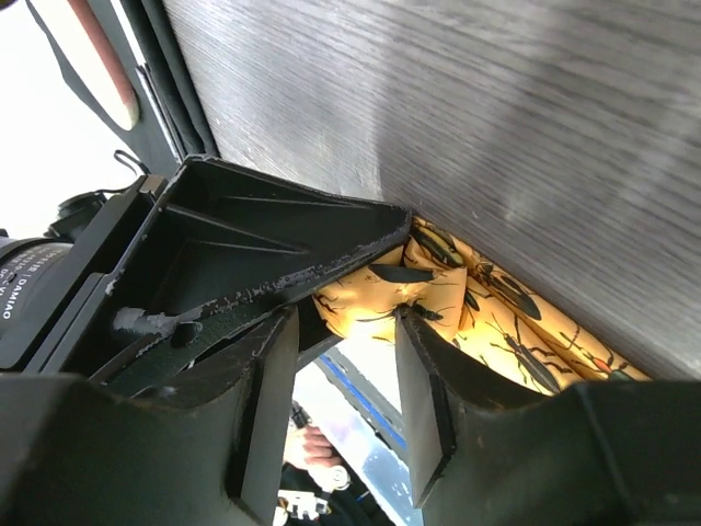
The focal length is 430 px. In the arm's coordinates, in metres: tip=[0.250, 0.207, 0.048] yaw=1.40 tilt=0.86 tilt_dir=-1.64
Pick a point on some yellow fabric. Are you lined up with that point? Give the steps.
Yellow fabric: at (475, 304)
Going straight down, the gripper lands at: (420, 257)
Gap right in the image ≈ 0.029 m
Gap up in the image ≈ 0.008 m (as if seen from straight overhead; perspective puts the point's pixel below the landing spot)
Image right, in the arm's axes = (cos(yaw), sin(yaw)) = (cos(1.40), sin(1.40)) = (0.170, 0.985)
Image up, in the arm's axes = (-sin(yaw), cos(yaw)) = (-0.985, 0.170)
Move = gap right × image right + gap up × image up = 0.029 × (0.170, 0.985) + 0.008 × (-0.985, 0.170) = (-0.003, 0.030) m
New position = tip + move = (0.250, 0.207) + (-0.003, 0.030) = (0.247, 0.237) m
Length of the move = √((-0.003)² + 0.030²) = 0.030 m
Lined up (within 0.02 m)? 0.030 ≥ 0.02, so no
